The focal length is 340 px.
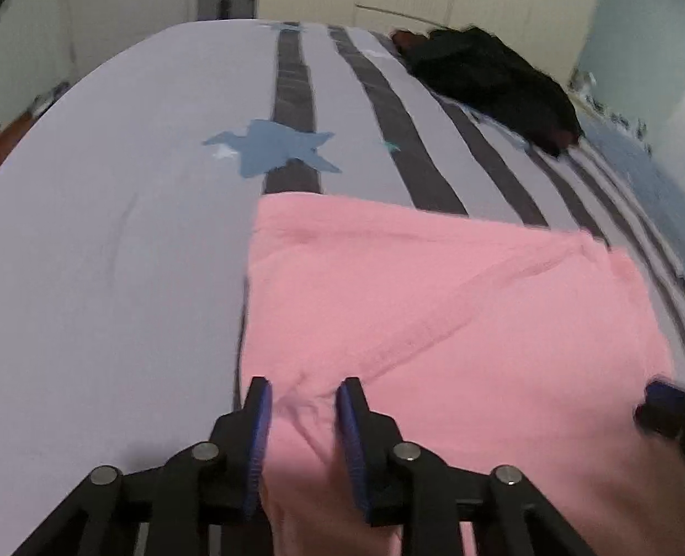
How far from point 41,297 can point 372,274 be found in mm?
174

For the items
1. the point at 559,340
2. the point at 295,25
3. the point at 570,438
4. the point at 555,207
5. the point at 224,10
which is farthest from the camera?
the point at 224,10

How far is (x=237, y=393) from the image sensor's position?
12.3 cm

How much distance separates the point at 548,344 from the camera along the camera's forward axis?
151mm

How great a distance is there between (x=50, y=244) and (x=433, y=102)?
1.419 feet

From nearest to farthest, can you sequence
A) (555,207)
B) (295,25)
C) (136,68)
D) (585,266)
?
1. (585,266)
2. (555,207)
3. (136,68)
4. (295,25)

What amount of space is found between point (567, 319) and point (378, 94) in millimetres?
325

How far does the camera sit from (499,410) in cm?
12.4

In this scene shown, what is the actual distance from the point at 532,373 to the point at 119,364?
0.186 meters

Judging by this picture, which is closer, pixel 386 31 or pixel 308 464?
pixel 308 464

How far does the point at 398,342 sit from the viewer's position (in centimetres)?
13.2

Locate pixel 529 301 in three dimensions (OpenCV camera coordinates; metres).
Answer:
(0.103, 0.011, 0.166)

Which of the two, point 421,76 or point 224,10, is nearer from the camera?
point 421,76

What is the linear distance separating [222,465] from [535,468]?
0.126 m

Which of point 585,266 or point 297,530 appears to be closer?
point 297,530

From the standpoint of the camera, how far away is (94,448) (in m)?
0.093

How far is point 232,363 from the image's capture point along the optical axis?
0.131m

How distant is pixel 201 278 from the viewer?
15.5 centimetres

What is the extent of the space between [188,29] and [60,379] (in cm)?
78.4

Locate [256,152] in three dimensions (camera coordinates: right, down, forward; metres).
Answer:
(-0.062, -0.095, 0.236)

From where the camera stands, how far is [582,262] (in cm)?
20.6

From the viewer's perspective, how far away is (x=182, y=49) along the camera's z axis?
0.430 meters

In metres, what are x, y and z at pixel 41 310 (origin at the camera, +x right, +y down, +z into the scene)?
(-0.153, 0.014, 0.123)
